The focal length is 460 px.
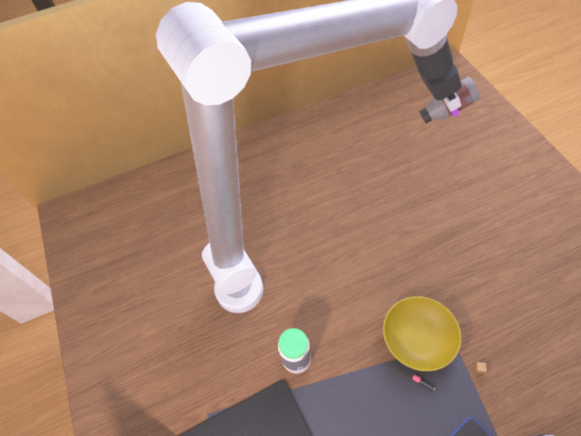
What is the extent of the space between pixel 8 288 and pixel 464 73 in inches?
65.95

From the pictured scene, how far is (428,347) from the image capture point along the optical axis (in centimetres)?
96.2

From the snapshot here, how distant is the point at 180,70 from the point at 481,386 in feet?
2.666

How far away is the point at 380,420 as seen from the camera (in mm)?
899

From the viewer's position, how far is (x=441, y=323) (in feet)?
3.205

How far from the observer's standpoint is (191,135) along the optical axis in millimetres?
636

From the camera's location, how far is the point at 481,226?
43.63 inches

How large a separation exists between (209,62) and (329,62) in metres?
0.823

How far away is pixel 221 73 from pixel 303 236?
25.40 inches

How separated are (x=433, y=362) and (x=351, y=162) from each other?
0.548 meters

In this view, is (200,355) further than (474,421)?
Yes

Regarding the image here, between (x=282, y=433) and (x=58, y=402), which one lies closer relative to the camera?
(x=282, y=433)

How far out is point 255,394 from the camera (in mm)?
931

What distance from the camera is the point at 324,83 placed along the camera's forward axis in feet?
4.329

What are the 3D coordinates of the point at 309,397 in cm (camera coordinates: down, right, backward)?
(35.8, 3.9, -93.0)

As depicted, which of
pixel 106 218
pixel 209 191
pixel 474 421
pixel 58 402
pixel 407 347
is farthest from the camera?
pixel 58 402

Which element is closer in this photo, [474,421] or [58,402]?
[474,421]

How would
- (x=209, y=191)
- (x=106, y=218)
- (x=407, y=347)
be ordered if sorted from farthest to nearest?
1. (x=106, y=218)
2. (x=407, y=347)
3. (x=209, y=191)

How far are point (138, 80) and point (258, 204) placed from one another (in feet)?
1.332

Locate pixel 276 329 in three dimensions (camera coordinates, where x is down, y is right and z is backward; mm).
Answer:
(242, -31, -1009)

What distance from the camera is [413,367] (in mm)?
908

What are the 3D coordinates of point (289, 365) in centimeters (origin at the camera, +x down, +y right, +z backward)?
(28.6, -0.2, -90.4)

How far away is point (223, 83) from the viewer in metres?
0.539
